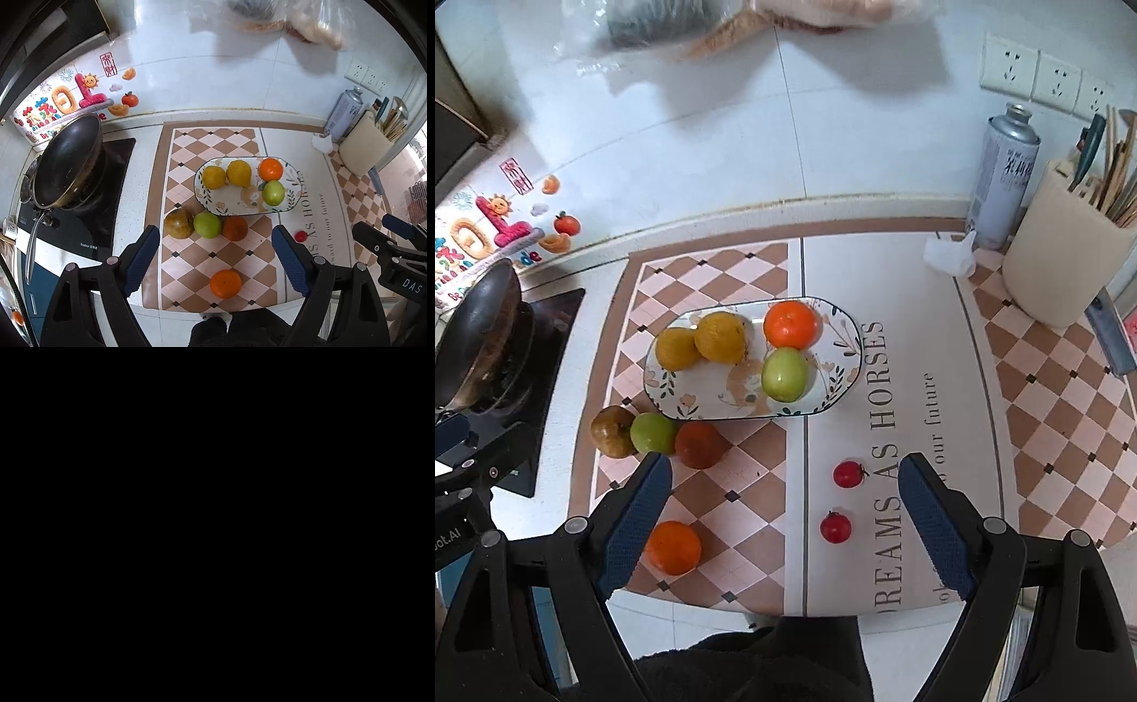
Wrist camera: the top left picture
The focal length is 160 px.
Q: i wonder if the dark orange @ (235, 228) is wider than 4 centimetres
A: Yes
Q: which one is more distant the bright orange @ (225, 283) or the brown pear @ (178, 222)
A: The brown pear, it's more distant.
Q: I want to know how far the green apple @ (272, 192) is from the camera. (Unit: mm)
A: 346 millimetres.
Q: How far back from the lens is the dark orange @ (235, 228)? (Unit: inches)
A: Maybe 12.6 inches.
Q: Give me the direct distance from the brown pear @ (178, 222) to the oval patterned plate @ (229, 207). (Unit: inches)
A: It comes to 5.1 inches.
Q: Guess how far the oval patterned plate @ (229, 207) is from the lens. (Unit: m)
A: 0.384 metres from the camera.
